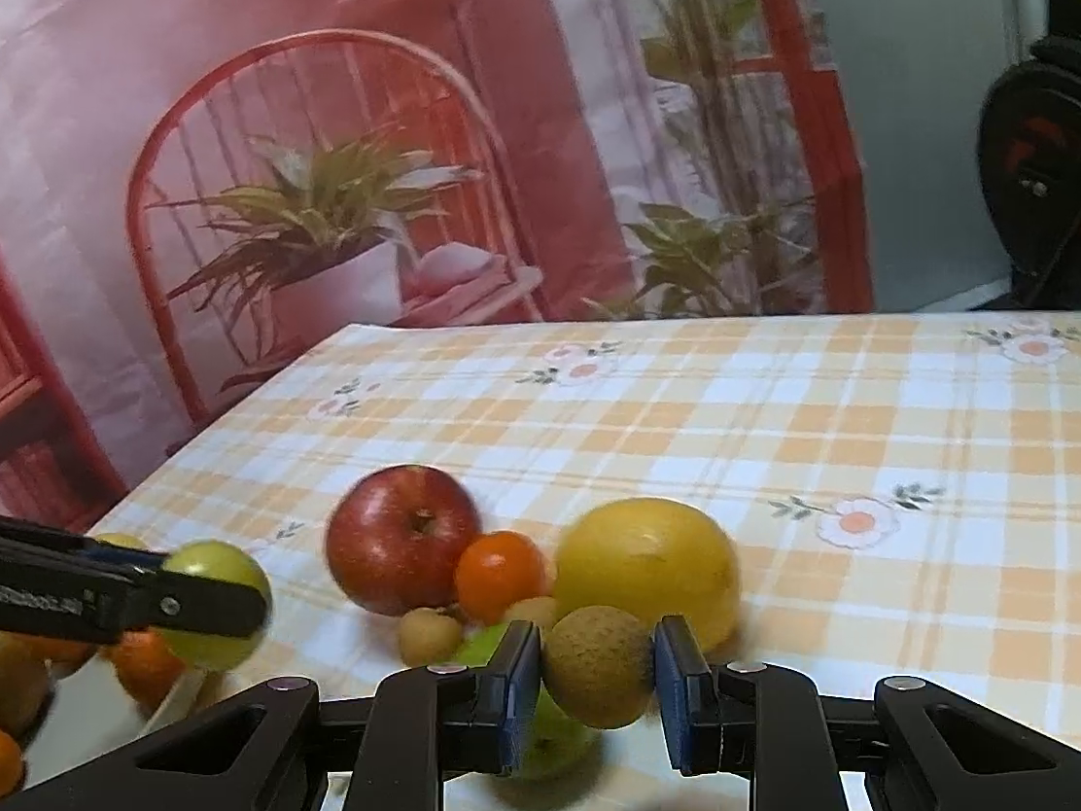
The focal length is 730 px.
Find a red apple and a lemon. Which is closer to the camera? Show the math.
Red apple: pixel (400, 530), depth ≈ 26.7 cm
Lemon: pixel (643, 556), depth ≈ 20.8 cm
Depths: 20.8 < 26.7
Closer: lemon
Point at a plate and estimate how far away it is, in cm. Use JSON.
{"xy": [92, 714], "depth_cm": 28.5}
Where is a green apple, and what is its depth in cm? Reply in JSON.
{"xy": [557, 740], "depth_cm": 19.4}
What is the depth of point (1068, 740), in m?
0.160
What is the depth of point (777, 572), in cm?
25.6
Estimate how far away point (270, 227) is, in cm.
65.8
